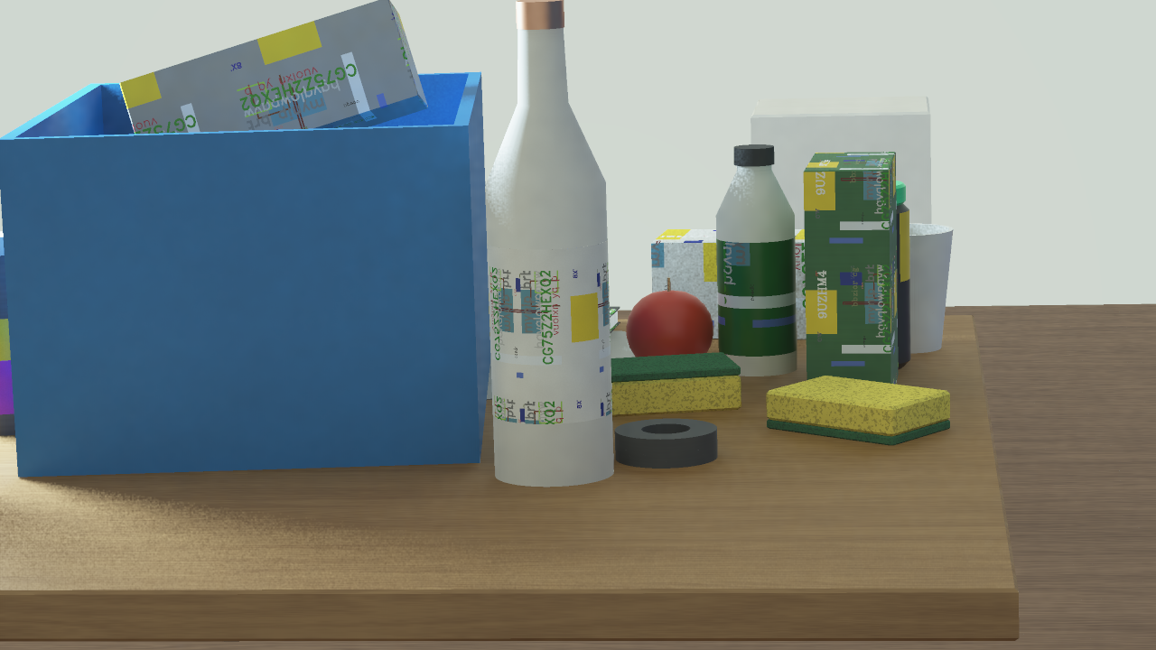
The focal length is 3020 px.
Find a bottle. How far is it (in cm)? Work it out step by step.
Pixel: (548, 277)
Endpoints: (486, 245), (606, 241)
Size in the image = sqrt((606 - 486)**2 + (245 - 241)**2) = 120 px
True size ~ 7.5 cm
Depth = focal length * true size / size in the image = 3020 * 7.5 / 120 = 188.8 cm
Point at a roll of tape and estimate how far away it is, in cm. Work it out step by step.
Pixel: (666, 443)
Endpoints: (615, 443), (716, 443)
Size in the image = 716 - 615 = 101 px
True size ~ 6.5 cm
Depth = focal length * true size / size in the image = 3020 * 6.5 / 101 = 194.4 cm
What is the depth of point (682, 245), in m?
2.387
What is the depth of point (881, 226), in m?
2.095
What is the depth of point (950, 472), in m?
1.897
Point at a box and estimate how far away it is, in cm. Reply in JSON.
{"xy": [288, 79], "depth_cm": 213.6}
